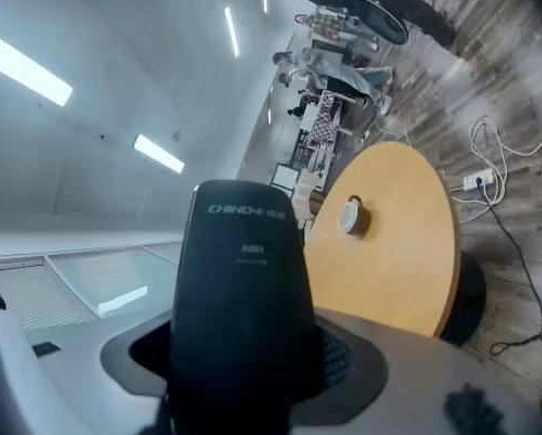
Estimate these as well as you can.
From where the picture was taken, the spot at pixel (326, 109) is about 280.3 cm away.
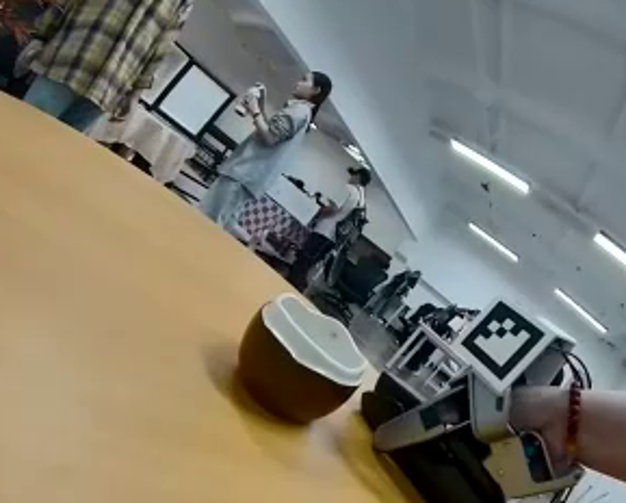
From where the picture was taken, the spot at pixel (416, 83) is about 466.0 cm away.
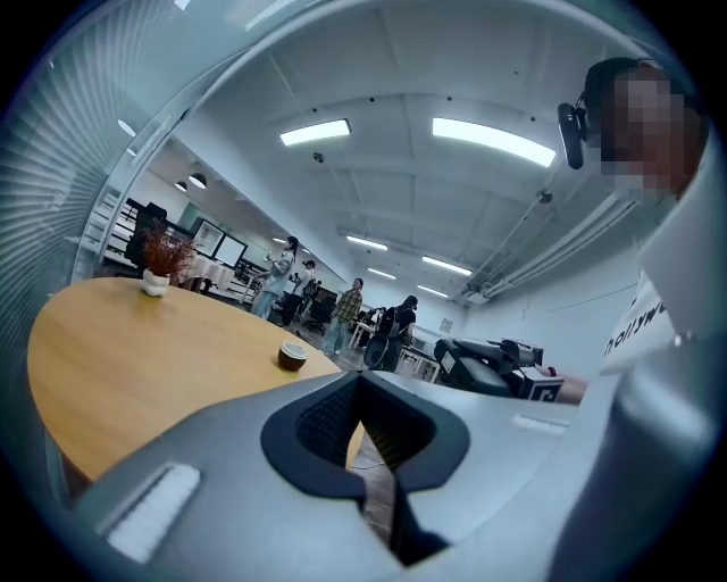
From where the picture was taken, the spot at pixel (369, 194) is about 380.1 cm away.
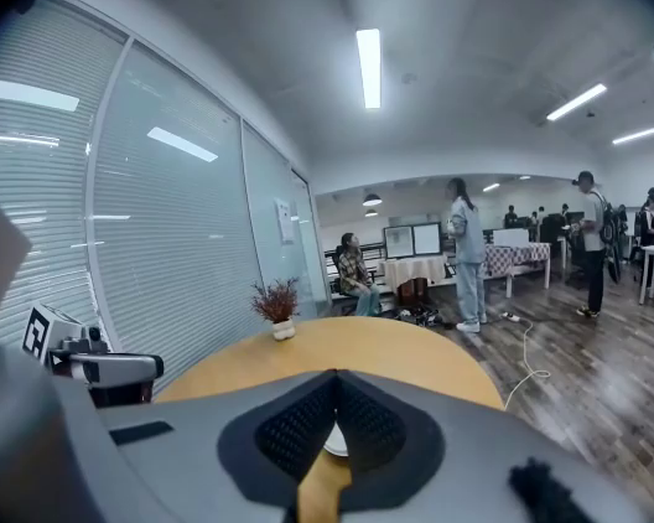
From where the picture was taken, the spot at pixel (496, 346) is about 120.1 cm away.
